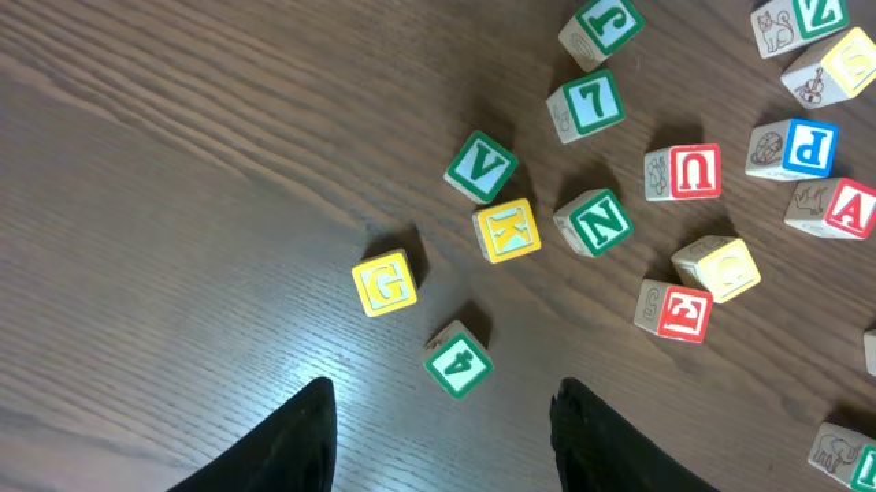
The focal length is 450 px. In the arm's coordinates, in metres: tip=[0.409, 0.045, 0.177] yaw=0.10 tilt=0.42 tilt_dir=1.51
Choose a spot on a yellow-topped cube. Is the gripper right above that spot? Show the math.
Yellow-topped cube: at (381, 274)
Spot straight below the gripper: (419, 294)
Gap right in the picture ≈ -0.022 m
Gap up in the picture ≈ 0.012 m
Picture right, in the arm's axes = (cos(yaw), sin(yaw)) = (cos(0.10), sin(0.10)) = (0.995, 0.100)
Picture up, in the arm's axes = (-sin(yaw), cos(yaw)) = (-0.100, 0.995)
Move = gap right × picture right + gap up × picture up = -0.022 × (0.995, 0.100) + 0.012 × (-0.100, 0.995) = (-0.023, 0.010) m
Goal = tip + move = (0.409, 0.045) + (-0.023, 0.010) = (0.386, 0.055) m
Distance to move = √((-0.023)² + 0.010²) = 0.025 m
Lined up (within 0.02 m)? 0.025 ≥ 0.02, so no
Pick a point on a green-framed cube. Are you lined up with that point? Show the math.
Green-framed cube: at (482, 168)
Spot straight below the gripper: (419, 294)
Gap right in the picture ≈ 0.033 m
Gap up in the picture ≈ 0.071 m
Picture right, in the arm's axes = (cos(yaw), sin(yaw)) = (cos(0.10), sin(0.10)) = (0.995, 0.100)
Picture up, in the arm's axes = (-sin(yaw), cos(yaw)) = (-0.100, 0.995)
Move = gap right × picture right + gap up × picture up = 0.033 × (0.995, 0.100) + 0.071 × (-0.100, 0.995) = (0.026, 0.074) m
Goal = tip + move = (0.409, 0.045) + (0.026, 0.074) = (0.435, 0.119) m
Distance to move = √(0.026² + 0.074²) = 0.078 m
Lined up (within 0.02 m)? 0.078 ≥ 0.02, so no
